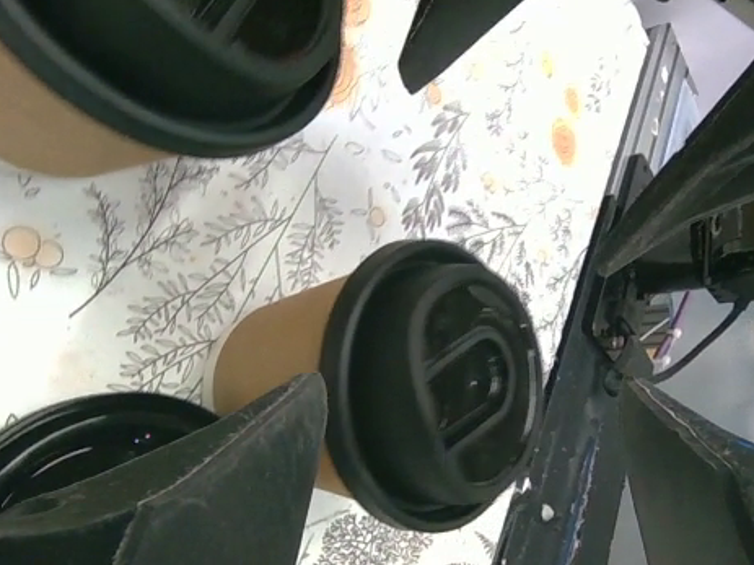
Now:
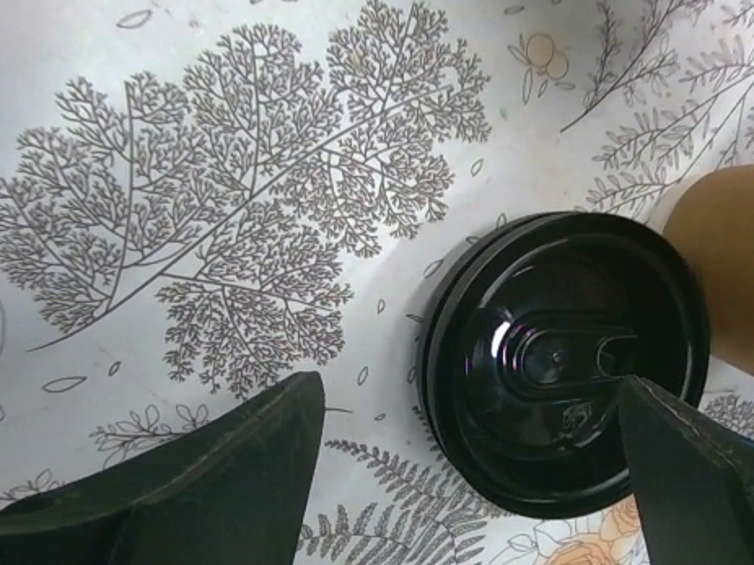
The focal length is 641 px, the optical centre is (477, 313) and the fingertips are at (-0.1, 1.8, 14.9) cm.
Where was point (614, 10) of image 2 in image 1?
[107, 193]
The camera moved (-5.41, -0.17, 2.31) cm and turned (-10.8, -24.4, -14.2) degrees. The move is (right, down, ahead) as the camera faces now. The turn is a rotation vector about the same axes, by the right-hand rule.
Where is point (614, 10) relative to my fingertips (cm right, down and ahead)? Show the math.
In image 1: (107, 193)
Lens distortion: small
Corrected for the turn = (107, 193) rotated by (10.8, 24.4, 14.2) degrees = (452, 35)
Shift in x = 452 − 614 = -162 px
Pixels from centre = 452 − 477 = -25 px
Depth = (focal length × move right − pixels from centre × move ahead) ÷ shift = (641 × (-5.41) − (-25) × 2.31) ÷ (-162) = (-3467.81 − (-57.75)) ÷ (-162) = -3410.06 ÷ (-162) = 21.0 cm
Right of the camera = (x − centre x) × depth ÷ focal length = (614 − 477) × 21.0 ÷ 641 = 4.5 cm
Down from the camera = (y − centre y) × depth ÷ focal length = (10 − 313) × 21.0 ÷ 641 = -9.9 cm
Offset = (right, down, depth) − fingertips = (4.5, -9.9, 21.0) − (-0.1, 1.8, 14.9) = (4.6, -11.7, 6.1) cm
Between the fingers? no
